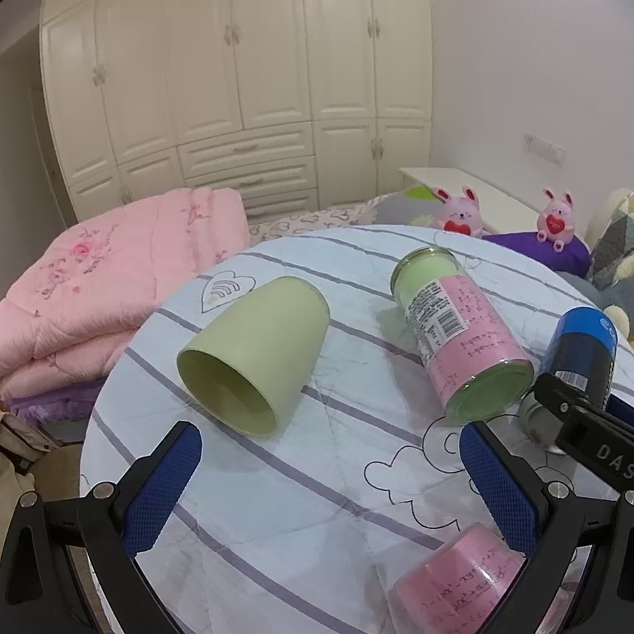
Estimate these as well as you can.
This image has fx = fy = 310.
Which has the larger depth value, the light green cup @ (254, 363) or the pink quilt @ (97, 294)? The pink quilt.
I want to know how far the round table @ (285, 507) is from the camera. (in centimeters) 16.6 cm.
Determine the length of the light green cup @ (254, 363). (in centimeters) 12.1 cm.
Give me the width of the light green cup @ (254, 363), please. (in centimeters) 7.0 cm.
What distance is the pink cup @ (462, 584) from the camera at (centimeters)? 8.8 cm.
